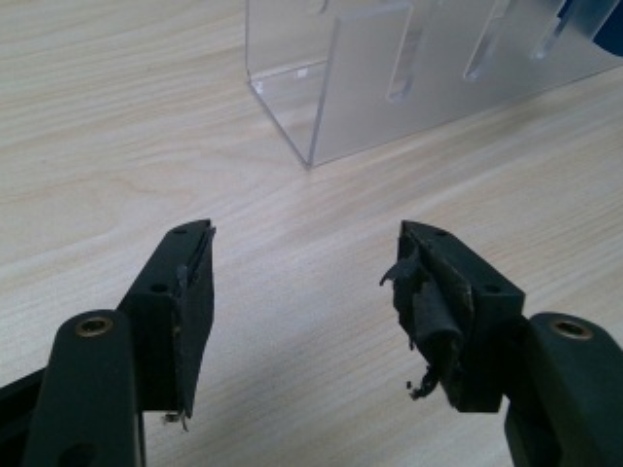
[request] Depth estimate for point (400, 45), please.
Options: 25.8cm | 14.7cm
[reply] 14.7cm
[request] Distance of point (538, 446) from camera < 3cm?
Options: Yes | No
[reply] No
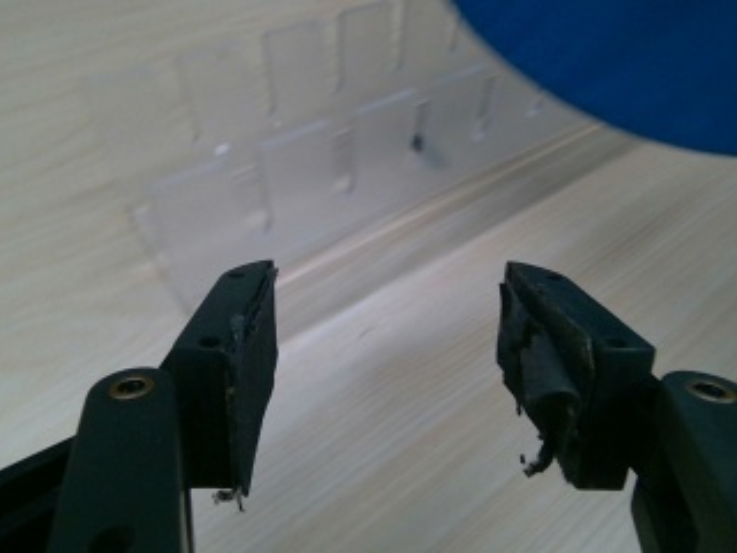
[request] Depth estimate for point (535, 494), please.
Options: 154.1cm | 73.6cm | 35.2cm | 16.8cm
[reply] 16.8cm
[request] Distance of point (259, 461) from camera < 7.4cm?
Options: Yes | No
[reply] No
